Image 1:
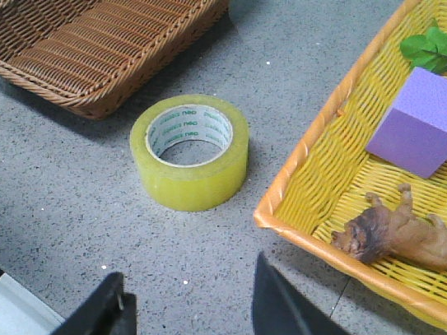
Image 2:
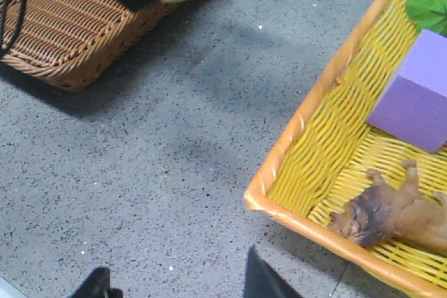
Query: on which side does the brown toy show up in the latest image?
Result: right
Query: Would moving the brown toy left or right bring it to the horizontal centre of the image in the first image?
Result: left
